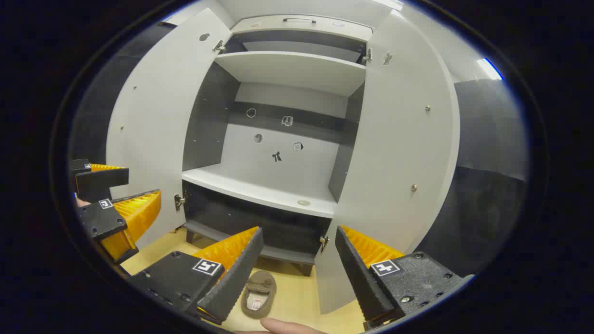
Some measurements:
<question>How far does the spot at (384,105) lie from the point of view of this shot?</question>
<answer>~21.3 centimeters.</answer>
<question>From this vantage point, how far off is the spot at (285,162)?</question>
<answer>~62.8 centimeters.</answer>
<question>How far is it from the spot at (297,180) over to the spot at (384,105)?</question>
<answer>~48.3 centimeters.</answer>
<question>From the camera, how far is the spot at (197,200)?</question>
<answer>~47.3 centimeters.</answer>
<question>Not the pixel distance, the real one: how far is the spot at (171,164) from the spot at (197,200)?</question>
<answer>~21.5 centimeters.</answer>
